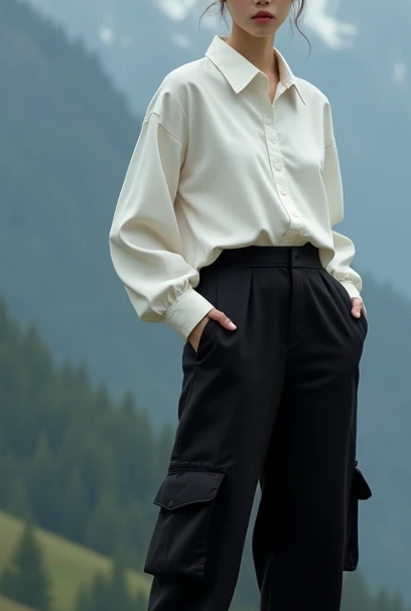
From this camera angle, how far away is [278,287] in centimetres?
482

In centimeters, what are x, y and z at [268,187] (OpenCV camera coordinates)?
(22, -40, 489)

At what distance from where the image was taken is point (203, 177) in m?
4.93

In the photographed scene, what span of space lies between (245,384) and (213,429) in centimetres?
18

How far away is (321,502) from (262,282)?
2.60ft

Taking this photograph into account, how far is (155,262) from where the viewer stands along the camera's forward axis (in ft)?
15.6

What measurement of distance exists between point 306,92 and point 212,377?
128cm

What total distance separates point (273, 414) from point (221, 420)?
0.20 m

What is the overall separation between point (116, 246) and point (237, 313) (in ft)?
1.58

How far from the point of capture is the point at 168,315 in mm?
4689

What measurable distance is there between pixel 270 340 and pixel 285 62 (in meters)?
1.10

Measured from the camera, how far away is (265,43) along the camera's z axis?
201 inches

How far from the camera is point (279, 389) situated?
4.80 metres

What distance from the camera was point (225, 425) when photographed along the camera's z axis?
4665 mm

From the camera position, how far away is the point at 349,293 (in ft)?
16.7

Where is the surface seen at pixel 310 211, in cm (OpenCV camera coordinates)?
(37, -33, 505)

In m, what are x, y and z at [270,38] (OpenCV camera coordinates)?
(0.23, -0.96, 5.12)

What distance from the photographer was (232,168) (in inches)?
192
